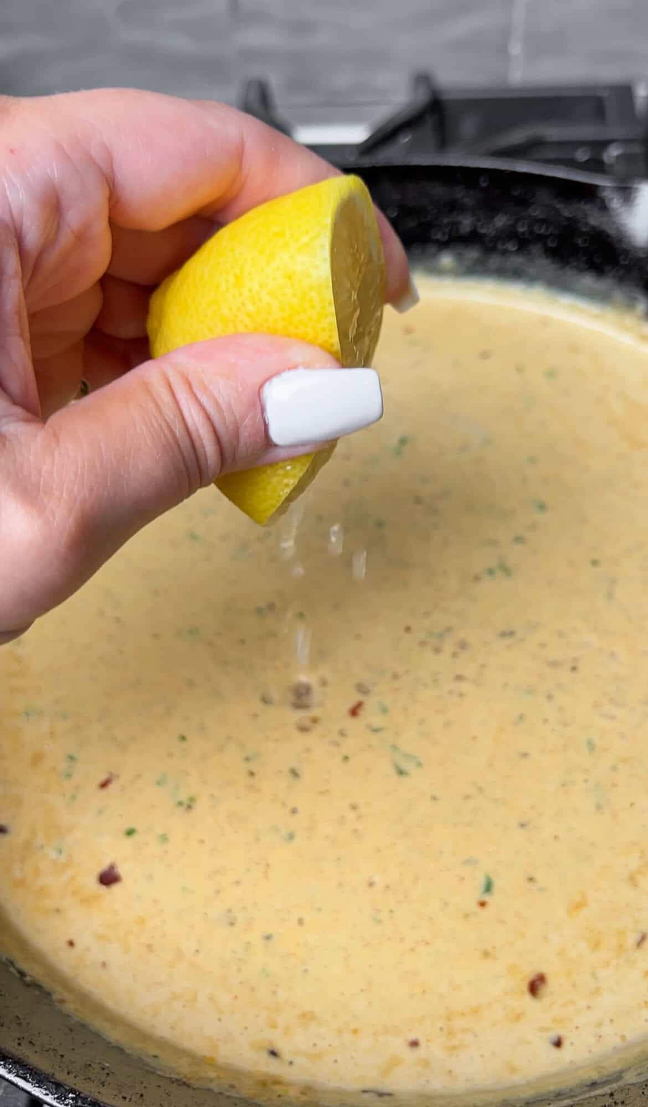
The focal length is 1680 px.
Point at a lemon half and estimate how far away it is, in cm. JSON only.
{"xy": [281, 295], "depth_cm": 26.2}
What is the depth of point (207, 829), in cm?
28.8
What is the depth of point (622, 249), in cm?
39.0
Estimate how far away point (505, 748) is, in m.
0.297
